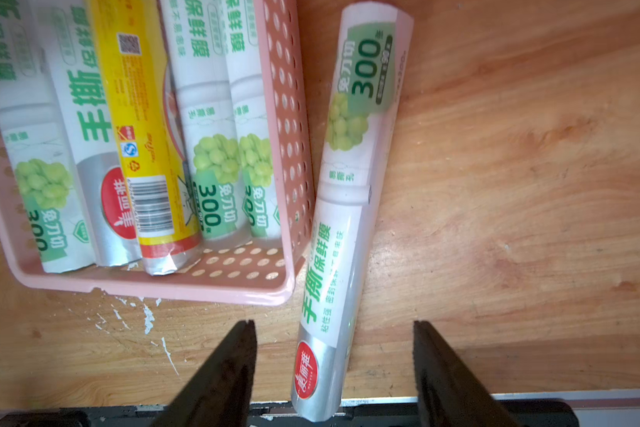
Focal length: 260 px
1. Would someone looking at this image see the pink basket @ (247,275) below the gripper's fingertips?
No.
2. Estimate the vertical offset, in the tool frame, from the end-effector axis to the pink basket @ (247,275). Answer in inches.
The up/down move of the end effector in its own frame that lines it up with the pink basket @ (247,275) is 1.8 in down.
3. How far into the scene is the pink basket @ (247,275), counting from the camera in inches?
In camera coordinates, the pink basket @ (247,275) has a depth of 7.3 in.
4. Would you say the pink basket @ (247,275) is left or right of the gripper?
In this image, the pink basket @ (247,275) sits on the gripper's left.
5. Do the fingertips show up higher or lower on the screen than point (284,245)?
The fingertips are lower in the 2D image.
